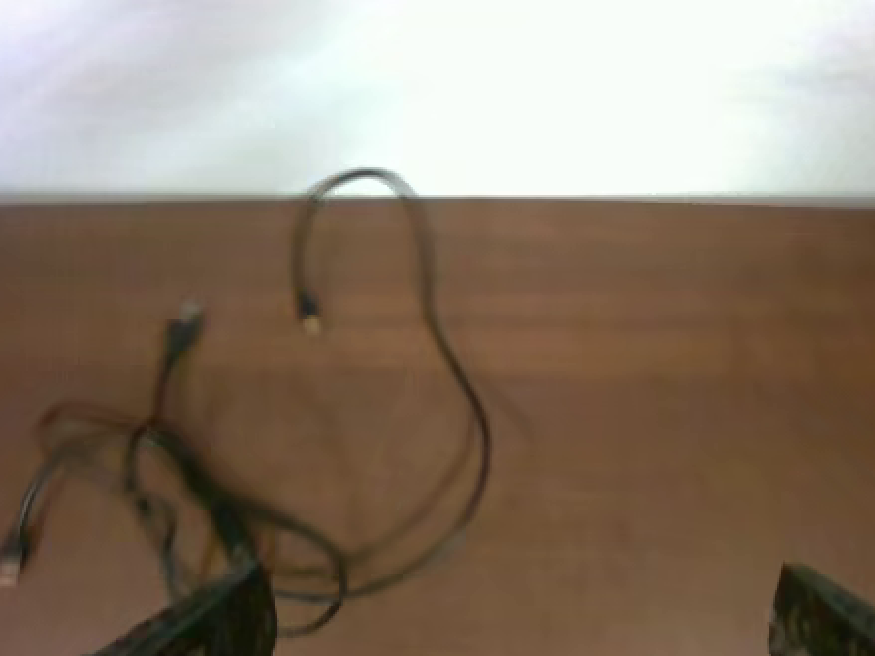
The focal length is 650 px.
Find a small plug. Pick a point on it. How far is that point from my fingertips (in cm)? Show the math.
Where the fingertips would meet: pixel (523, 596), depth ≈ 9.5 cm
Small plug: pixel (14, 549), depth ≈ 46.6 cm
Forward = object depth − fingertip depth = 46.6 − 9.5 = 37.1 cm
Right of the fingertips ≈ -37.1 cm
Down from the fingertips ≈ 10.4 cm
Distance = √(forward² + right² + down²) = √(37.1² + (-37.1)² + 10.4²) = 53.5 cm
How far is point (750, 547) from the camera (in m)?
0.440
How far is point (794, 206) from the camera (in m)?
0.521
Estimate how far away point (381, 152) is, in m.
0.485
